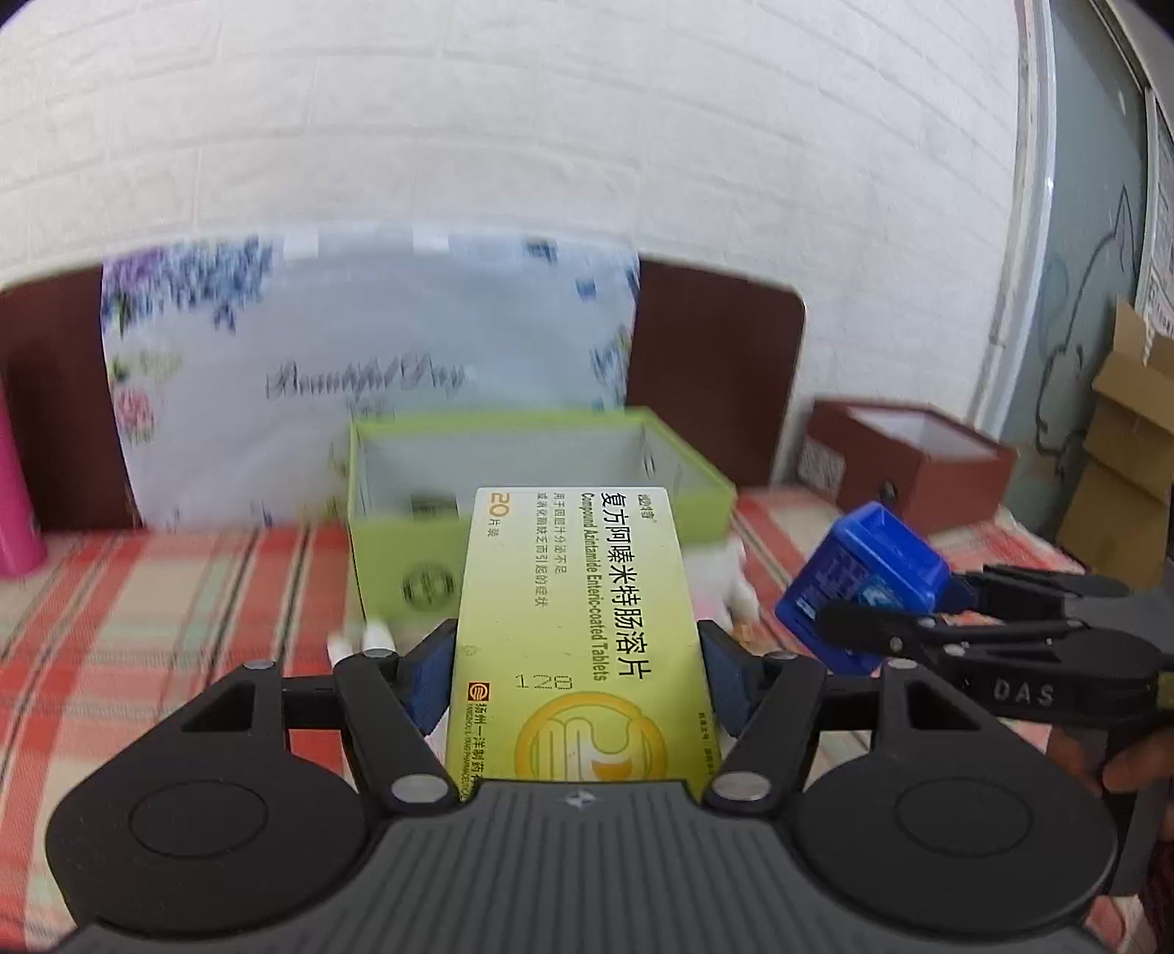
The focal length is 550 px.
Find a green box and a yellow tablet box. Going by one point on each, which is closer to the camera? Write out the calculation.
Green box: pixel (417, 468), depth: about 46.3 cm
Yellow tablet box: pixel (580, 671), depth: about 12.9 cm
Depths: 12.9 < 46.3
Closer to the camera: yellow tablet box
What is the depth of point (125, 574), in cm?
33.4
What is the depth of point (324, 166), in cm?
34.7
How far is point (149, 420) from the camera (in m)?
0.359
